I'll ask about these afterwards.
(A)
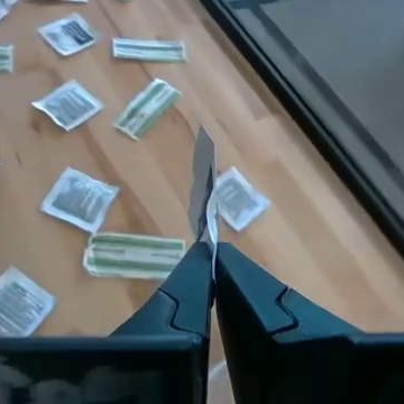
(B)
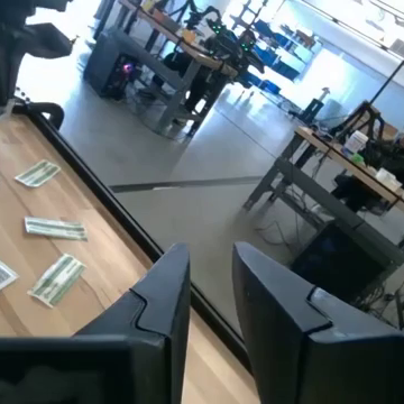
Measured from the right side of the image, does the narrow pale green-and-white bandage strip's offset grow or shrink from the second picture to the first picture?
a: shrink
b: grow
a: shrink
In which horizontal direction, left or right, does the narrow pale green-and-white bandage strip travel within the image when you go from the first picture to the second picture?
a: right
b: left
b: left
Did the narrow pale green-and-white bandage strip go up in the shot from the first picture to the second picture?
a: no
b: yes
a: no
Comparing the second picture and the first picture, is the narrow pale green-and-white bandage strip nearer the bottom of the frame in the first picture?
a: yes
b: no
b: no
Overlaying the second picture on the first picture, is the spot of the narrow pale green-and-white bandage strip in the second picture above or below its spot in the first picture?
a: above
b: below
b: below
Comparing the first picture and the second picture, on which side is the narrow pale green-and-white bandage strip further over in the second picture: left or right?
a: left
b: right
a: left
